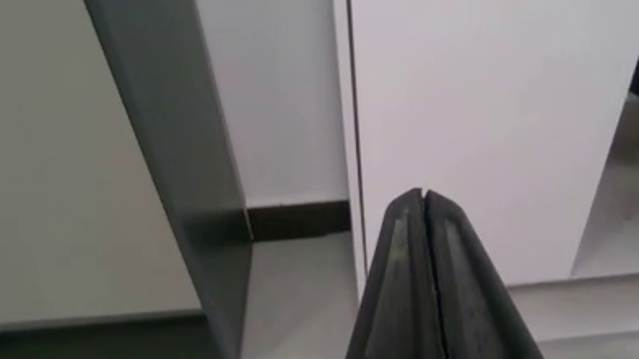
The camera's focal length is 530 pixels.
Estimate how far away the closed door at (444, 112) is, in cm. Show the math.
Real span: about 24.5 cm
Edge pixels: (342, 112), (620, 112)
Apparent span = 620 - 342 = 278 px
Depth = focal length * real span / apparent span = 530 * 24.5 / 278 = 46.7 cm
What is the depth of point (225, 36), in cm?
64.0
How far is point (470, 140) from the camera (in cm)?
47.2
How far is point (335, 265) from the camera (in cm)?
78.5
